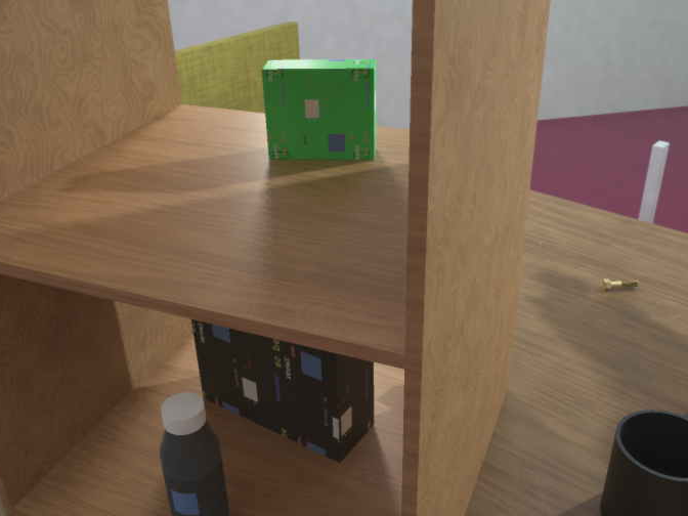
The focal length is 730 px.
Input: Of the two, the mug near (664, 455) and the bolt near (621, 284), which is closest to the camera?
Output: mug
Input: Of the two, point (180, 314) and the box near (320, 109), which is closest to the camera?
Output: point (180, 314)
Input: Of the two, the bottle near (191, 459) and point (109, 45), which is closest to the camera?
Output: bottle near (191, 459)
